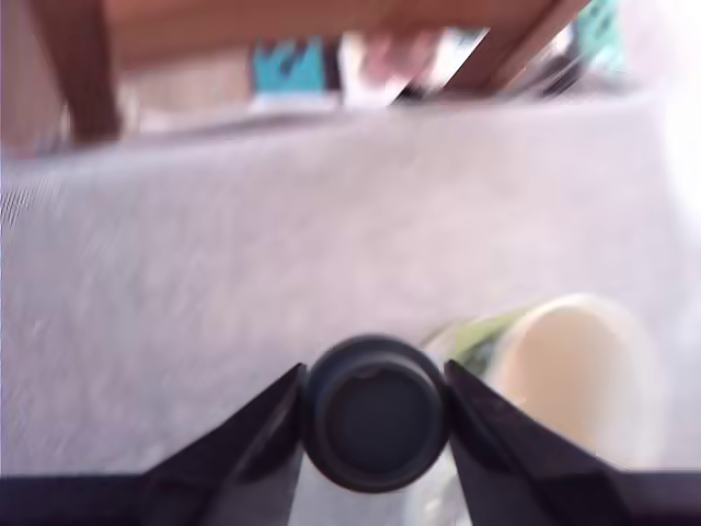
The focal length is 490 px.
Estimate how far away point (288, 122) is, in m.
0.213
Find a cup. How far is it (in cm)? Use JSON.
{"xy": [560, 373], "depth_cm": 24.4}
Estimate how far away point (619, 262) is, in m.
0.279
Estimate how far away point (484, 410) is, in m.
0.100
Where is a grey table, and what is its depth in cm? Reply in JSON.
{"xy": [274, 241], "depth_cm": 20.8}
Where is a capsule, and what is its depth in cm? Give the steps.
Position in the image: (376, 413)
Edges: (373, 335), (373, 492)
Span in pixels = 492 - 335 = 157 px
True span: about 3.4 cm
Distance = focal length * true span / span in pixels = 490 * 3.4 / 157 = 10.6 cm
